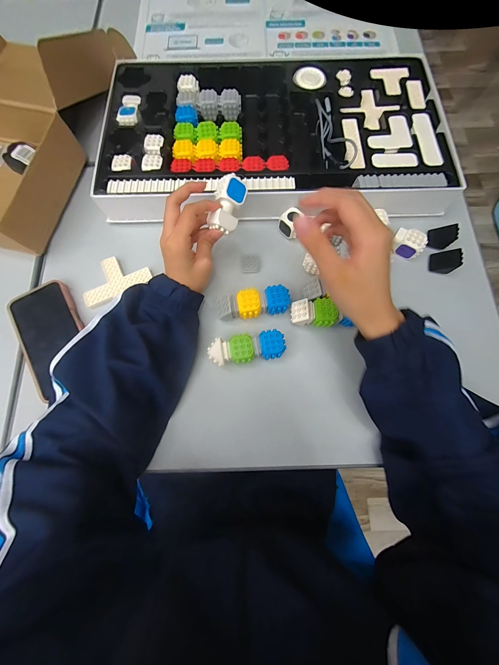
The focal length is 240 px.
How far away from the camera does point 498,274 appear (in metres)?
1.092

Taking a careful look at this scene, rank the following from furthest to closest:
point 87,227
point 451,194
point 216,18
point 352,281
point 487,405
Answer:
1. point 216,18
2. point 87,227
3. point 451,194
4. point 487,405
5. point 352,281

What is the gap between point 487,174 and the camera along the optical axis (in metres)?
1.191

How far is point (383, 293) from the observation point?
0.218 metres

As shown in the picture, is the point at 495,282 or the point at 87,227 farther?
the point at 495,282

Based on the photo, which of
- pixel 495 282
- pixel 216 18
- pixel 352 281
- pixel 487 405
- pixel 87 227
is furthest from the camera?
pixel 495 282

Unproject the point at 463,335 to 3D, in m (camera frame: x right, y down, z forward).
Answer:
(0.340, 0.005, 0.383)

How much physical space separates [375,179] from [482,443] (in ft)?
1.193

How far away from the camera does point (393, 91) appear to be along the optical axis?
0.405m

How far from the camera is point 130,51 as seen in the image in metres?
0.462

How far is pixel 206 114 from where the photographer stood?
42.6 cm

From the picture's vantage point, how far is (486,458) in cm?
23.5

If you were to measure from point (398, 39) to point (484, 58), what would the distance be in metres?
1.836

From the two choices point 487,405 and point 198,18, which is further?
point 198,18

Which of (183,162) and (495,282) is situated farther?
(495,282)

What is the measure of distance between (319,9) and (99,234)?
26.55 inches

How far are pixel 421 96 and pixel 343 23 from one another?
298 millimetres

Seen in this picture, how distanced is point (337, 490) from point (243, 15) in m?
0.984

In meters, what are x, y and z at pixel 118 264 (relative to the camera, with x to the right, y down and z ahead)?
(-0.203, -0.106, 0.375)

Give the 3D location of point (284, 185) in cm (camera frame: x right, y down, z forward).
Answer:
(5.2, -21.9, 35.9)

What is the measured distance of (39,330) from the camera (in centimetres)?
34.6

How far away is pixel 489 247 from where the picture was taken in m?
1.112

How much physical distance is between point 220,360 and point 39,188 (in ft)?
1.211
